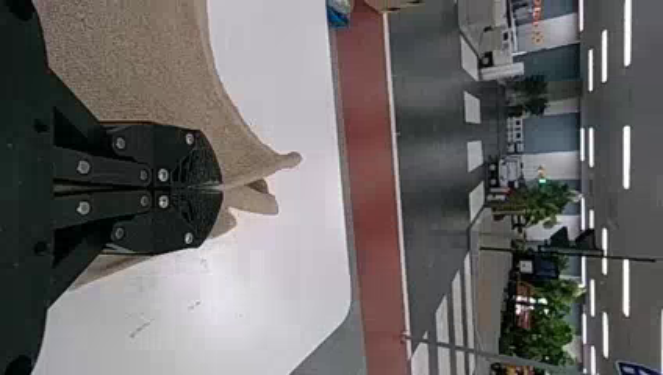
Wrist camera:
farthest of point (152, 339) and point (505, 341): Point (505, 341).
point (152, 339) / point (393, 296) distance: 3.00 m.
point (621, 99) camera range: 7.05 m.
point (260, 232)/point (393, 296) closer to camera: Point (260, 232).
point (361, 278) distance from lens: 2.61 m.
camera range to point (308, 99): 0.46 m.
